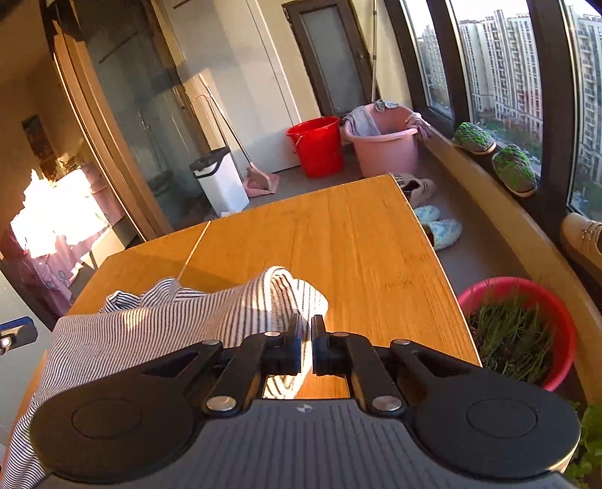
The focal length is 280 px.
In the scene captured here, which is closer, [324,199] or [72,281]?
[324,199]

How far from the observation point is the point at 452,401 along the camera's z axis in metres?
0.051

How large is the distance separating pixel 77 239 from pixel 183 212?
0.704m

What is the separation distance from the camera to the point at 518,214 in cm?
64.3

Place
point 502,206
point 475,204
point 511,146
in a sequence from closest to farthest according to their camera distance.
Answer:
point 511,146
point 502,206
point 475,204

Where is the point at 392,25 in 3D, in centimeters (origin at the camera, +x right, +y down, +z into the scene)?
(54.6, -144.5, 125.0)

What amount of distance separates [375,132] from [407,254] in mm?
1487

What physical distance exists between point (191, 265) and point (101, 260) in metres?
1.602

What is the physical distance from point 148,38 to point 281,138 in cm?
125.5

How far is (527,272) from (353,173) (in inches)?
44.46

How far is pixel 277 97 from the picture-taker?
1.632 metres

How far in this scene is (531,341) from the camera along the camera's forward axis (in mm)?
446

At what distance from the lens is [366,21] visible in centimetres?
125.5

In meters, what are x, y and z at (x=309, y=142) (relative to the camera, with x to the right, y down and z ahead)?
(0.027, -0.643, 1.503)

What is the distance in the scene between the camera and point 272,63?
148.4 centimetres

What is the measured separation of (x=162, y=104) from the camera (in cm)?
152.9

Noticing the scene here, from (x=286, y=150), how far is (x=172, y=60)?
108.0 centimetres

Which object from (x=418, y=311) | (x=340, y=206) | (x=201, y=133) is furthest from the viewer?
(x=201, y=133)

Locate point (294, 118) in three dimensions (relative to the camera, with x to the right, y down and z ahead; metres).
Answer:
(-0.072, -0.918, 1.723)

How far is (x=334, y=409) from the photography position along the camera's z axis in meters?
0.055

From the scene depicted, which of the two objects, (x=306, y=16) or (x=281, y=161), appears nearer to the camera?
(x=306, y=16)

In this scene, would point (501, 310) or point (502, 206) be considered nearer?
point (501, 310)

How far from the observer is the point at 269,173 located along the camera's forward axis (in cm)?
181.5
